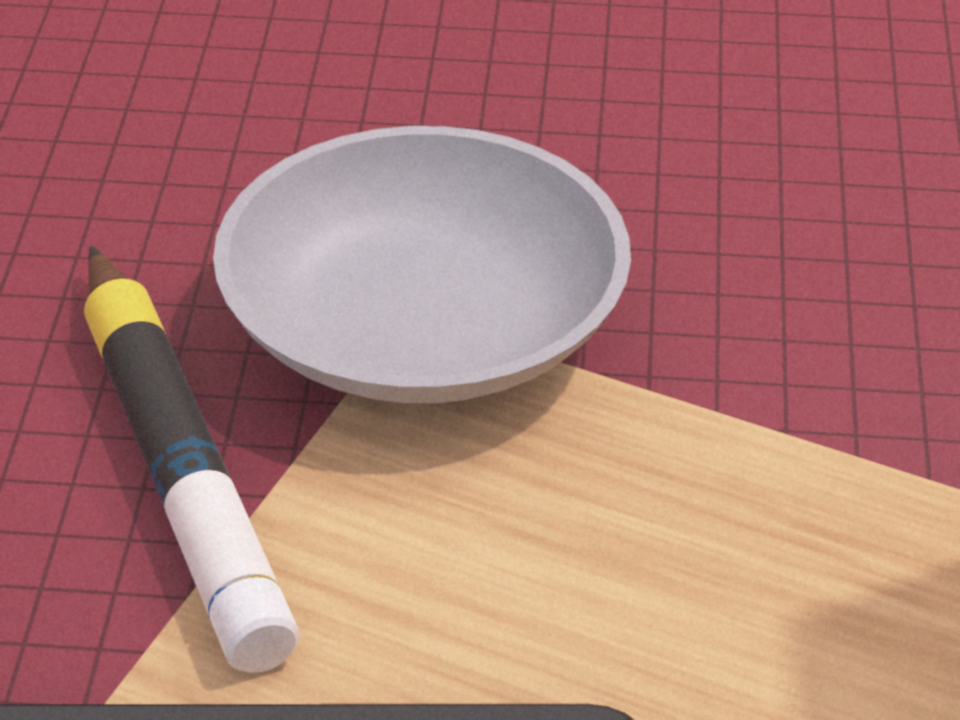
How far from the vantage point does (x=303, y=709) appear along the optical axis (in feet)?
1.297

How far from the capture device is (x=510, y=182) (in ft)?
1.632

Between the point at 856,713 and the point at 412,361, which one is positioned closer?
the point at 856,713

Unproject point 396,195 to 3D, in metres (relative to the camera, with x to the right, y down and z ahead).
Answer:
(-0.018, -0.035, 0.501)

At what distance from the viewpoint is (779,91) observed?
547 millimetres

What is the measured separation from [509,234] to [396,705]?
0.432ft

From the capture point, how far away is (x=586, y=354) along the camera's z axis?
0.477 metres

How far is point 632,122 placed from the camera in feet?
1.763

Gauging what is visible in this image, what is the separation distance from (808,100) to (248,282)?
14.8 centimetres

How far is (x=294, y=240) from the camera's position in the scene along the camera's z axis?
489mm

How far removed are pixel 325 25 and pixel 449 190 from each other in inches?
3.33

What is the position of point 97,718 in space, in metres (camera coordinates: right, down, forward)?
(-0.064, 0.060, 0.393)

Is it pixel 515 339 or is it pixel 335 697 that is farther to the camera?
pixel 515 339

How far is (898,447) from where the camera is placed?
1.499ft

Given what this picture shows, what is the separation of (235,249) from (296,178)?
0.088 ft

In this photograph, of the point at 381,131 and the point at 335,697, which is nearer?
the point at 335,697

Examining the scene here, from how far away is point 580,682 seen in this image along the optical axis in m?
0.411
